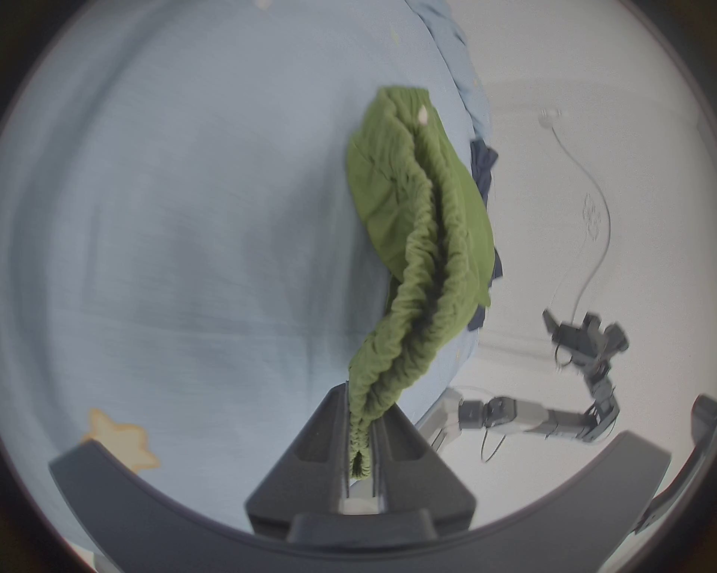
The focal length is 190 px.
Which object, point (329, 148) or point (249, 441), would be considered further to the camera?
point (329, 148)

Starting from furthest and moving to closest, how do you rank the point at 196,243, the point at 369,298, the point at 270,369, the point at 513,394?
the point at 513,394 > the point at 369,298 > the point at 270,369 > the point at 196,243

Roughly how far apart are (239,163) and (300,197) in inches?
1.33

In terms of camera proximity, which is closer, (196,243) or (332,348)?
(196,243)

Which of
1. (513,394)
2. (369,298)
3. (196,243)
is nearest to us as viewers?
(196,243)

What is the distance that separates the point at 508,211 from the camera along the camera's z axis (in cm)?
78.5

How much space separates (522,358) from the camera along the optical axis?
2.248 ft

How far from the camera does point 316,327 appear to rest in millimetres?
110

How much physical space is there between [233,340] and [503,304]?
39.93 inches

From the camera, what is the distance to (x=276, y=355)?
91 mm

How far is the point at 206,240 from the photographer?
0.062 m

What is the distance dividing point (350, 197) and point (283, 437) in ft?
0.512

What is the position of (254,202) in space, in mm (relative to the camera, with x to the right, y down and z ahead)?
(-45, -37, 75)

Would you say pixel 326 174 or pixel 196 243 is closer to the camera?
pixel 196 243

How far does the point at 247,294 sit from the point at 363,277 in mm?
81

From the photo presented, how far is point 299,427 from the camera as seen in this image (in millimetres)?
104

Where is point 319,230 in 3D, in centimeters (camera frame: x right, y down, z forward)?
(-2.2, -3.1, 10.4)

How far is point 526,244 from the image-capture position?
2.376ft

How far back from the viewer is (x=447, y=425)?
0.390m

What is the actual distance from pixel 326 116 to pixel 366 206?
0.062m

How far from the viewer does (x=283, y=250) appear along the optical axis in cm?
9.0

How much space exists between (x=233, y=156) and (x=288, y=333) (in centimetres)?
8.7

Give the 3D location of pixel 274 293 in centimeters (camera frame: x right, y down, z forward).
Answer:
(-4.0, 0.3, 8.9)
